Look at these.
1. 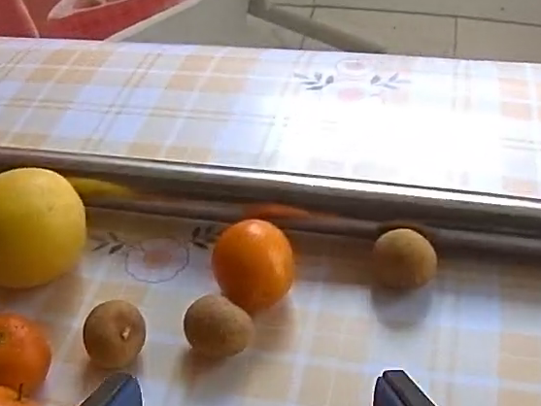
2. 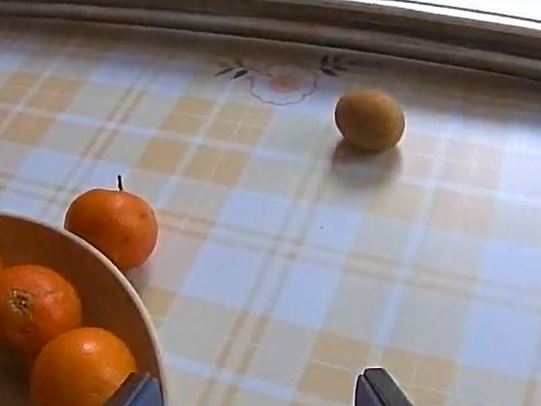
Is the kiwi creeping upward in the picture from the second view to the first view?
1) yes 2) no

2)

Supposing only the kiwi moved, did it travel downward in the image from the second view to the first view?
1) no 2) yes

2)

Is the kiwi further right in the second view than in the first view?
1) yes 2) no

1)

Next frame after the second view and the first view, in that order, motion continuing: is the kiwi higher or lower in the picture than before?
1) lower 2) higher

1)

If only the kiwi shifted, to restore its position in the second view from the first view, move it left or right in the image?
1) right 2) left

1)

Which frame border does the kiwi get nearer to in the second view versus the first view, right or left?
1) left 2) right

2)

